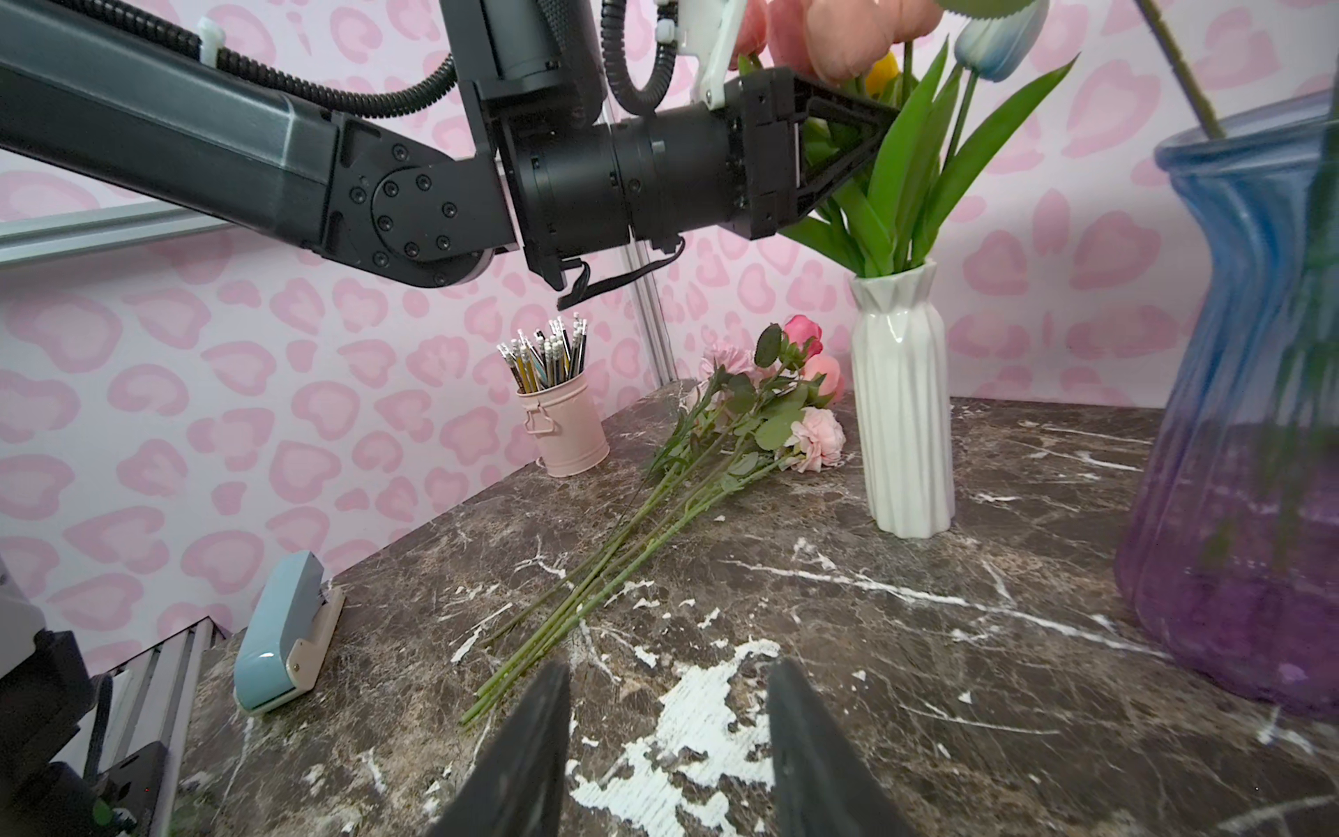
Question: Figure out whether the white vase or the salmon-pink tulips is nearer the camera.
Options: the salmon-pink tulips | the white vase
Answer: the salmon-pink tulips

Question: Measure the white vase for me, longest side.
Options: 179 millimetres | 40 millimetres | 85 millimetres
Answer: 179 millimetres

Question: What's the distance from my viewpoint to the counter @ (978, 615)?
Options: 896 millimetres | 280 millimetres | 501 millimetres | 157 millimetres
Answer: 280 millimetres

